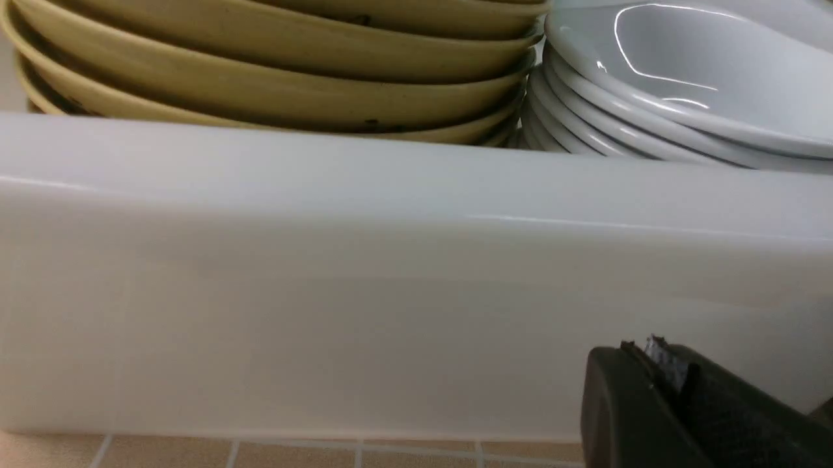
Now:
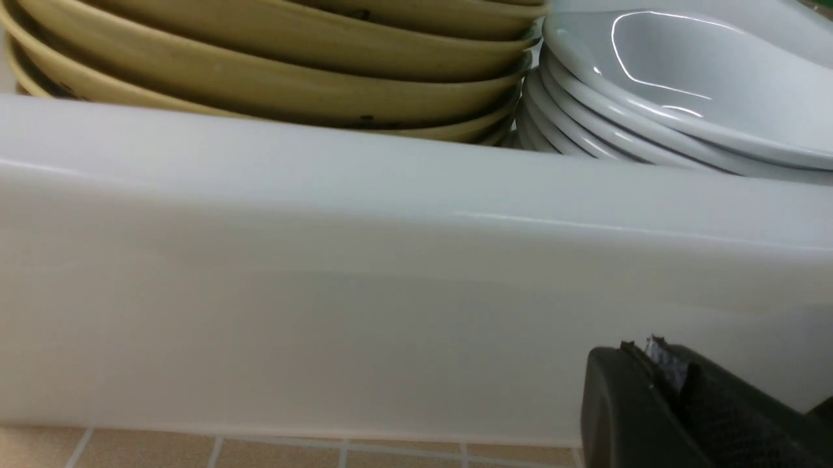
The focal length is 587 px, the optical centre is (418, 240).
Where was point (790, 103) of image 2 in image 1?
[797, 91]
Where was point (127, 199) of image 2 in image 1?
[138, 212]
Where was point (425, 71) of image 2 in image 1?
[428, 73]
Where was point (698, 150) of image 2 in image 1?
[705, 143]
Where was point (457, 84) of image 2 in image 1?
[460, 85]
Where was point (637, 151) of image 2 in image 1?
[643, 147]
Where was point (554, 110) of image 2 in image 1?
[558, 107]
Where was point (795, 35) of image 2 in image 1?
[801, 22]
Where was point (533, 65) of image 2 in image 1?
[537, 62]
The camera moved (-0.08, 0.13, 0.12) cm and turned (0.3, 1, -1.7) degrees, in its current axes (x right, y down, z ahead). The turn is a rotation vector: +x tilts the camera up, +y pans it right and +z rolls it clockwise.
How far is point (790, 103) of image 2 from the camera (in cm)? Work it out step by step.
Same point in image 1: (797, 91)
Lens distortion: small
Without the rotation = (797, 91) rotated by (-0.3, -1, 1.7) degrees = (786, 107)
Shift in x = 786 − 790 = -4 px, too small to triangulate
Depth by eye ≈ 24.5 cm
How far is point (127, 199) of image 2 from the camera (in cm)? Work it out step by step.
Same point in image 1: (138, 212)
Lens distortion: small
Without the rotation = (138, 212) rotated by (-0.3, -1, 1.7) degrees = (126, 206)
Shift in y = 206 − 199 = 7 px, too small to triangulate
Depth by eye ≈ 12.3 cm
